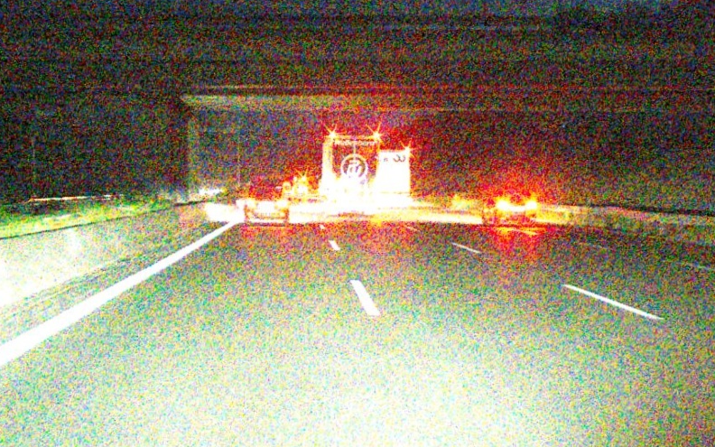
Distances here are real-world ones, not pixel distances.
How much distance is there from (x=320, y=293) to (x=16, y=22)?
2918 centimetres

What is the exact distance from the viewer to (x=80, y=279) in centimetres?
2395

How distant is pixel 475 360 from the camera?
1351 cm

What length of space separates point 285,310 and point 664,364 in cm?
652

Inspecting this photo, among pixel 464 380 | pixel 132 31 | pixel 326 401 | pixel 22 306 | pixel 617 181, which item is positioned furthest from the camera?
pixel 617 181

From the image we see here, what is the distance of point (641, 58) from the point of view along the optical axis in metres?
48.3

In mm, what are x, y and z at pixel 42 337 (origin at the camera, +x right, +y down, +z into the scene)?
(-3279, 1126, 15147)

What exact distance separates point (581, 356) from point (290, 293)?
823 cm

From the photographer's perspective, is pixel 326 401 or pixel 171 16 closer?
pixel 326 401

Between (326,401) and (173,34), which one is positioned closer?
(326,401)

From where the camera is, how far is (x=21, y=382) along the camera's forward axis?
38.6 ft

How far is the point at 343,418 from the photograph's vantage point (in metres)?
10.0

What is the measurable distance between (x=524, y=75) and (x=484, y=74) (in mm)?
1403

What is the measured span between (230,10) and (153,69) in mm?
4138

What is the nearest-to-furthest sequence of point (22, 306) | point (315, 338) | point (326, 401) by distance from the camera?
point (326, 401) < point (315, 338) < point (22, 306)

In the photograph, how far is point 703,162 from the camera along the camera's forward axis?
70540mm

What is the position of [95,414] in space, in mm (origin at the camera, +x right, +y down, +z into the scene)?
(-1821, 1257, 10108)

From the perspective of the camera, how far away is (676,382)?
12.0 meters

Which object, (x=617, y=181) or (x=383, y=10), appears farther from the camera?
(x=617, y=181)

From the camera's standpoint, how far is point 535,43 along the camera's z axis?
4804cm

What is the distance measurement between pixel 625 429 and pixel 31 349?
6568mm

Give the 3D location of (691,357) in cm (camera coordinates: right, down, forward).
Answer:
(313, 119, 1378)

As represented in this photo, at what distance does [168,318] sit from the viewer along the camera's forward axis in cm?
1748
